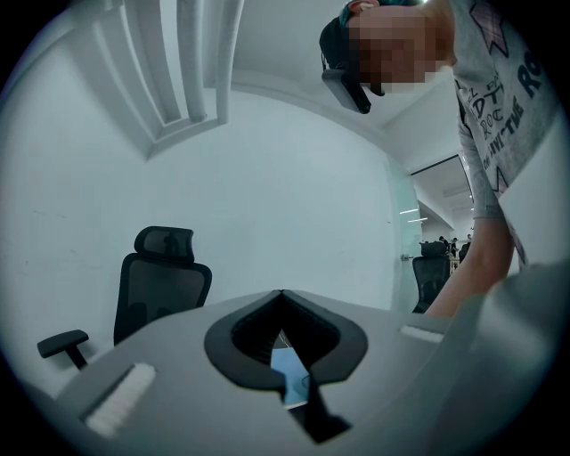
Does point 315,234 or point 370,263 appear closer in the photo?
point 315,234

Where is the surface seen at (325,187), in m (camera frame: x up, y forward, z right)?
(0.331, 1.073, 0.356)

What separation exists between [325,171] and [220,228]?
961mm

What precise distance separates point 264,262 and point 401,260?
5.007 feet

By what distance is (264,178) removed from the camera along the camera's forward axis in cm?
91.1

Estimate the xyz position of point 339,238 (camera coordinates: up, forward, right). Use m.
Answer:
(-0.094, 1.052, 0.466)

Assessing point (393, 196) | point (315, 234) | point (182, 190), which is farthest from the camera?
point (393, 196)

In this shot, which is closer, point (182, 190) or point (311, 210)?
point (182, 190)

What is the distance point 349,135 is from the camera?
133.7 centimetres

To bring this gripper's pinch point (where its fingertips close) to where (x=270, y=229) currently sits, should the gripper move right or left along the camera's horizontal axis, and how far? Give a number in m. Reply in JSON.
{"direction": "left", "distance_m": 0.092}

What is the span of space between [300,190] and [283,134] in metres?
0.540

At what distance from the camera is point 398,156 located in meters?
1.912

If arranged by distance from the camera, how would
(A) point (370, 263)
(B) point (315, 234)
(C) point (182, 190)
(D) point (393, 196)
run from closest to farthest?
1. (C) point (182, 190)
2. (B) point (315, 234)
3. (A) point (370, 263)
4. (D) point (393, 196)

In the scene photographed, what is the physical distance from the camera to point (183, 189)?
2.390 feet

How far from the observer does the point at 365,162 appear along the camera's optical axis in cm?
134.0

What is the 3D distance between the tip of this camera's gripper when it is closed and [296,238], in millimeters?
821

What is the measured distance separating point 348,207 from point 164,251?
4.459ft

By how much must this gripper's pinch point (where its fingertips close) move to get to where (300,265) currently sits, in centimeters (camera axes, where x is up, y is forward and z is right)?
(-21.8, 79.6, 11.4)

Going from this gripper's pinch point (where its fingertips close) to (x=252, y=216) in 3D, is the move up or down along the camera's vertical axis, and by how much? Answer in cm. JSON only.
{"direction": "up", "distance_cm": 11.8}

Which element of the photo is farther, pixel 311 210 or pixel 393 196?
pixel 393 196

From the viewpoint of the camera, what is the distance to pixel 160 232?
0.563 m

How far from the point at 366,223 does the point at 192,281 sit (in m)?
1.422

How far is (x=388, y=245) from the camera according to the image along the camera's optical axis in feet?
4.200

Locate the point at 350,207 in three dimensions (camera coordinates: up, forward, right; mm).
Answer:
(180, 1140, 613)

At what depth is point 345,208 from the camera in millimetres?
1115

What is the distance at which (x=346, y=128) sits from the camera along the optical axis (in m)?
1.357

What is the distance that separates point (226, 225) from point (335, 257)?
83.2 cm
